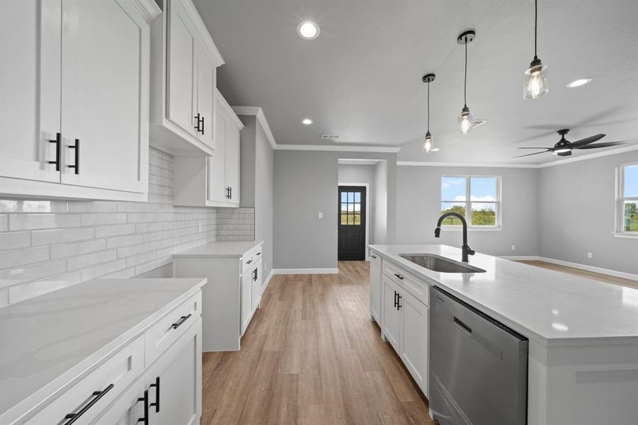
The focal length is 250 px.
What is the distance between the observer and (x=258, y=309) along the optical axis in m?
3.35

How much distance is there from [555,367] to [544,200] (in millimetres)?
8277

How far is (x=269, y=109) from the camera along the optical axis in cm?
350

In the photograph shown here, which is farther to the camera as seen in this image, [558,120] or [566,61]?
[558,120]

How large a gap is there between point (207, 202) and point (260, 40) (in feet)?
4.84

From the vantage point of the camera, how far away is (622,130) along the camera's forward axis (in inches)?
168

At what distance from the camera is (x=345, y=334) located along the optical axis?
2.65 meters

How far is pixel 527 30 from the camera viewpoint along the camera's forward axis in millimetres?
1926

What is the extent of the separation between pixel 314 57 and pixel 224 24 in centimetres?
78

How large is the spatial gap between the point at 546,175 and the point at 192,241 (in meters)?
8.82

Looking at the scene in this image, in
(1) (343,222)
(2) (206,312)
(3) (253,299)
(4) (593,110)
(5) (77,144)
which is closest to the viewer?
(5) (77,144)

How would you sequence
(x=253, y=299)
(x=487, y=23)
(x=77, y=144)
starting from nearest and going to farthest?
1. (x=77, y=144)
2. (x=487, y=23)
3. (x=253, y=299)

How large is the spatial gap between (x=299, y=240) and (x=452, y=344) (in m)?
4.15

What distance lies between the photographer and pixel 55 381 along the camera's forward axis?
1.80ft

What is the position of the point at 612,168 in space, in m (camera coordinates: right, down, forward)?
(6.34, -0.96, 5.48)

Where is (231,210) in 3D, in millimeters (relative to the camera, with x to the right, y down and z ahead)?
(-1186, -24, 3422)

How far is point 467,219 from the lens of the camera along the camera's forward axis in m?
7.14

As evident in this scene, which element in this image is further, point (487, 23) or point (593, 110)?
point (593, 110)

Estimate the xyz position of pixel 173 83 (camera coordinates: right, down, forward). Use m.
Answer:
(-0.86, -0.76, 1.49)

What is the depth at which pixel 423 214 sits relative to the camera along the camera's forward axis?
7051mm

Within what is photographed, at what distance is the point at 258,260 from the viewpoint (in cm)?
311

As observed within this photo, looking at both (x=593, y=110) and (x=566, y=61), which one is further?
(x=593, y=110)

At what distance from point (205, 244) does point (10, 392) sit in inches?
99.9
